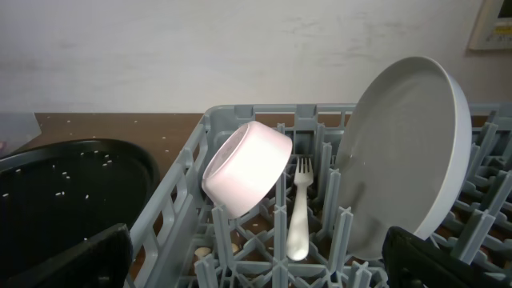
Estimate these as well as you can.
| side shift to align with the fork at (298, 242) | Right by 4.3 cm |
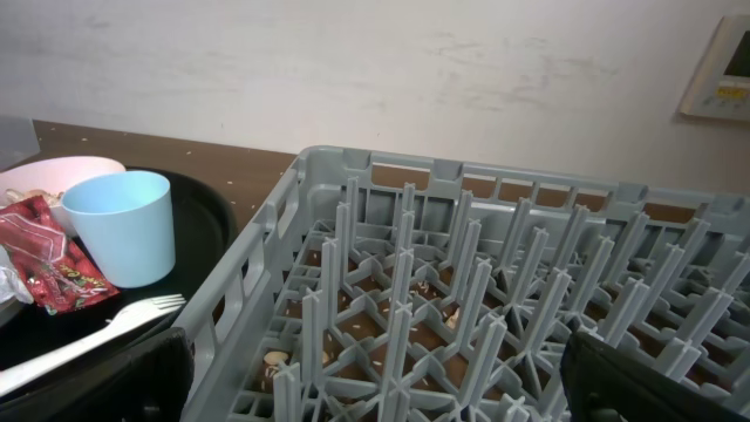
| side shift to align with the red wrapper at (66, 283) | Left by 25.1 cm |
